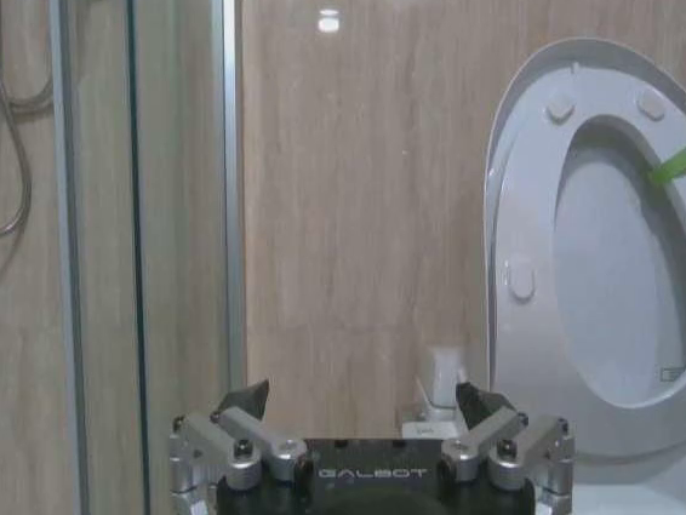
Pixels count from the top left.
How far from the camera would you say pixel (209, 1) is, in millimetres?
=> 775 millimetres.
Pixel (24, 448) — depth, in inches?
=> 32.0 inches.
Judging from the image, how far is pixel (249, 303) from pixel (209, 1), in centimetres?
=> 45.0 centimetres.
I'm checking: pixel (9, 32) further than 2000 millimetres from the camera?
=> No.
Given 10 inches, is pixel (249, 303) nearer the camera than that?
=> No.
